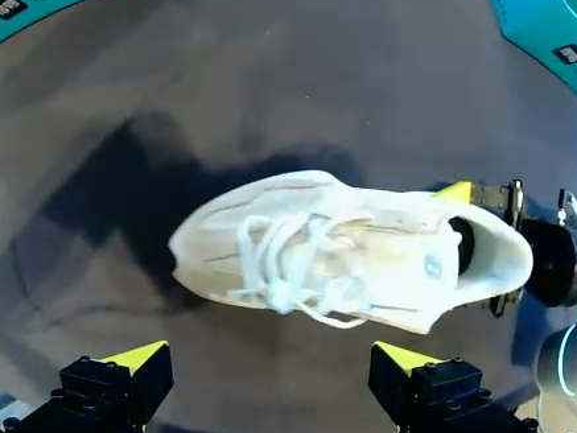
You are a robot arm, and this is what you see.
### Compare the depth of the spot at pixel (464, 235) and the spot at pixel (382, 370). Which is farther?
the spot at pixel (464, 235)

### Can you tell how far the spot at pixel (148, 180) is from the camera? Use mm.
239 mm

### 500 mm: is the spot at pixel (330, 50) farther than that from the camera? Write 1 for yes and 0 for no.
0

